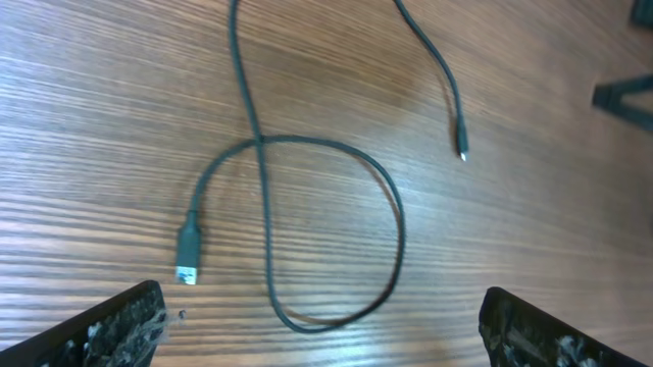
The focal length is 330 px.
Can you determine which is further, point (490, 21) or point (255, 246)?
point (490, 21)

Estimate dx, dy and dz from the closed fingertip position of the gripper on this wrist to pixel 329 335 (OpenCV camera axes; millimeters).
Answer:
(3, 90, 174)

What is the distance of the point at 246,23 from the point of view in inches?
8.46

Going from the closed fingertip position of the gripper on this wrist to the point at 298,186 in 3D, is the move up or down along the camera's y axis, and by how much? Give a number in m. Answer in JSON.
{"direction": "up", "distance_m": 0.033}

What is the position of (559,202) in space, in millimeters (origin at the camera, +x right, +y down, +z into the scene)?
(275, 21, 387)

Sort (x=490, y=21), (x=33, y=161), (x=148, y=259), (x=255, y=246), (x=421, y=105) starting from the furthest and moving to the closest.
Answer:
(x=490, y=21)
(x=421, y=105)
(x=255, y=246)
(x=148, y=259)
(x=33, y=161)

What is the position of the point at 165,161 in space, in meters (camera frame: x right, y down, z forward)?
(-0.099, -0.014, 0.203)

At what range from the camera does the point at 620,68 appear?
0.412 meters

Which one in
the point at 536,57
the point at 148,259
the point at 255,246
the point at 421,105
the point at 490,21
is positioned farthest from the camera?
the point at 536,57

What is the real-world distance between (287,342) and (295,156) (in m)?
0.143

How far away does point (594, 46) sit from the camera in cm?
38.2

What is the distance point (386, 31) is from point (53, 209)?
0.253 meters

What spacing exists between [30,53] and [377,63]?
0.215m

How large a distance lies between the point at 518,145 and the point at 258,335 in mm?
311

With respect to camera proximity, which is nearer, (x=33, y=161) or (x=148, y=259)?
(x=33, y=161)

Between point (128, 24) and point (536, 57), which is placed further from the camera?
point (536, 57)

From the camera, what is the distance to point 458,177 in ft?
1.023

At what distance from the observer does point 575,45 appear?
0.368m

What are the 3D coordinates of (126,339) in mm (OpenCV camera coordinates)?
(-48, 37, 78)

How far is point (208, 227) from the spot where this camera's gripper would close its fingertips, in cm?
14.6

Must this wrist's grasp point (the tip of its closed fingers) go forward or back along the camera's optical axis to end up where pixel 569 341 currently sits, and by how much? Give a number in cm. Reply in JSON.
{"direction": "back", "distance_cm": 3.1}

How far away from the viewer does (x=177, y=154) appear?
8.09 inches

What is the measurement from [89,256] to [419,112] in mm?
259

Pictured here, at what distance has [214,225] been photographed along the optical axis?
0.220 m

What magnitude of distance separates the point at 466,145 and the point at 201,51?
238 mm

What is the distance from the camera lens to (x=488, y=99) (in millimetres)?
318

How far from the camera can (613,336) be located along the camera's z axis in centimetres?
48.6
